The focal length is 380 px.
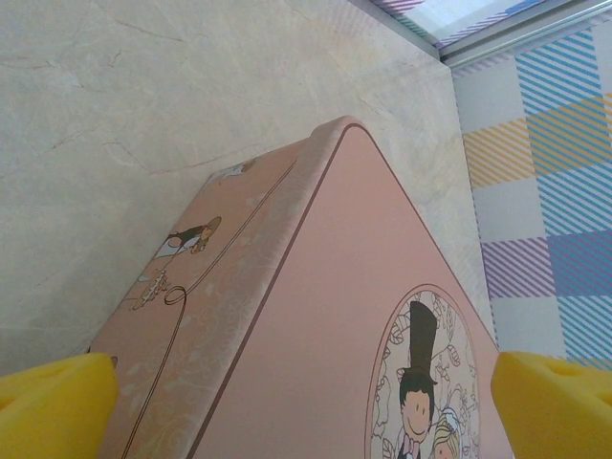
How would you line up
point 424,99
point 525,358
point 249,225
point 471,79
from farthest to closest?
1. point 471,79
2. point 424,99
3. point 249,225
4. point 525,358

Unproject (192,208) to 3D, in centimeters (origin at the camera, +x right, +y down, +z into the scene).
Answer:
(-5.0, -1.0, 17.6)

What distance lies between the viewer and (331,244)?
0.12m

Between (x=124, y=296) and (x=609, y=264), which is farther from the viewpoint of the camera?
(x=609, y=264)

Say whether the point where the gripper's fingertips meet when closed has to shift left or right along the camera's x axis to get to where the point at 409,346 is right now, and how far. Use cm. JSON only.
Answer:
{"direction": "right", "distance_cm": 4.3}

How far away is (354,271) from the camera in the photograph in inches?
5.04

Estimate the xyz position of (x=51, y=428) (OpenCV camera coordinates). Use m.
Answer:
(-0.048, 0.038, 0.071)

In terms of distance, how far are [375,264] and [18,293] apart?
0.13 m

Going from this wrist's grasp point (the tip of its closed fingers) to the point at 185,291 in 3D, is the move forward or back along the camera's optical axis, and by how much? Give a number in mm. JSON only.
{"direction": "forward", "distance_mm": 26}

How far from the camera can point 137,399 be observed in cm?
9.4

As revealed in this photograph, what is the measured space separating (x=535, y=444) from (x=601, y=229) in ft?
1.80

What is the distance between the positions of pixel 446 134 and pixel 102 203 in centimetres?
44.6

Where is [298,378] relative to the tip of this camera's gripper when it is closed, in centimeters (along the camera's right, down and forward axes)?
(-0.1, 0.5, 0.9)

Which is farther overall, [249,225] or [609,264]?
[609,264]

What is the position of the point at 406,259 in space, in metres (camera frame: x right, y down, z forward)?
(0.045, 0.012, 0.159)

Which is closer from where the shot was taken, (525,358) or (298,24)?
(525,358)

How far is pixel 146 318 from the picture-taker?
0.12 m

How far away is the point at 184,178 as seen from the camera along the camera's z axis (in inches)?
7.23

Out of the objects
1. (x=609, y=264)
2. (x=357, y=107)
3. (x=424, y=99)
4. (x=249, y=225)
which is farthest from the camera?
(x=609, y=264)

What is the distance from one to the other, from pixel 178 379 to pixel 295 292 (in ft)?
0.12

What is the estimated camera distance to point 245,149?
216 mm

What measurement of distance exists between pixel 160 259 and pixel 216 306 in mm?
67

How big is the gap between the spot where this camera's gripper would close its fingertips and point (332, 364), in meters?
0.02

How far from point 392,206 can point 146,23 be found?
0.14m

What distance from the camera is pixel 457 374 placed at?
18.4 cm

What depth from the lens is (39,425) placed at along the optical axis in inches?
2.68

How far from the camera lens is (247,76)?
0.23m
